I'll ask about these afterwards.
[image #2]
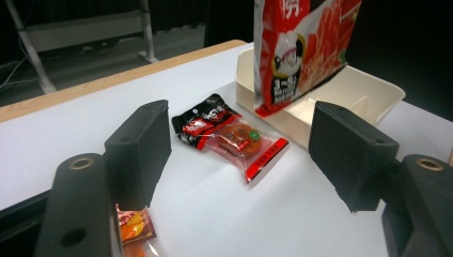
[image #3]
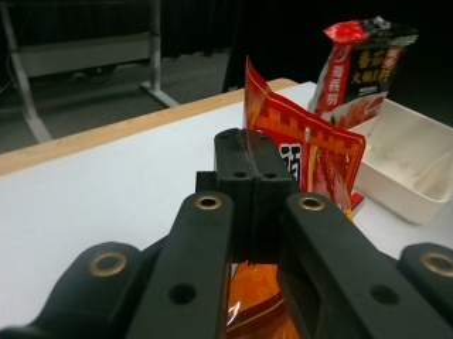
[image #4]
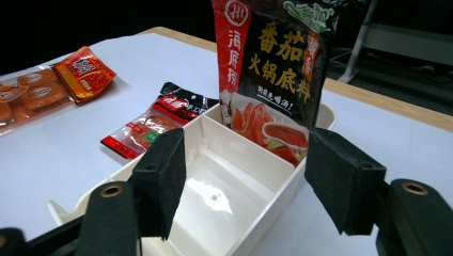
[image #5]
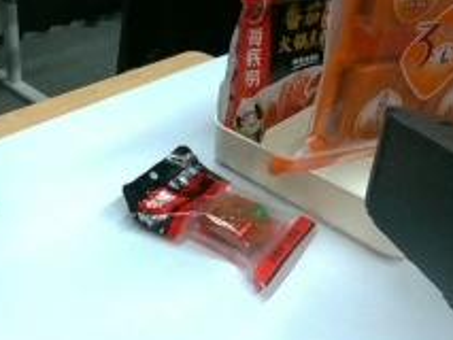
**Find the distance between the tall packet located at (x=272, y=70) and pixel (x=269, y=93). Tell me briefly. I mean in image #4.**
They're about 2.1 cm apart.

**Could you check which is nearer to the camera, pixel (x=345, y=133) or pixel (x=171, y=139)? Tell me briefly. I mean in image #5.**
The closer one is pixel (x=345, y=133).

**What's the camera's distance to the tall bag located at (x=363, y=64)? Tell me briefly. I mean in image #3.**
Around 45.1 cm.

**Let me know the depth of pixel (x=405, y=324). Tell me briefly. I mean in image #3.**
Its depth is about 4.3 cm.

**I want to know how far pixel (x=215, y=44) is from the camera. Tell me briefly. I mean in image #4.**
About 60.4 cm from the camera.

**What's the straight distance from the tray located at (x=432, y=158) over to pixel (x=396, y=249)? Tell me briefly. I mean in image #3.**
19.0 cm or so.

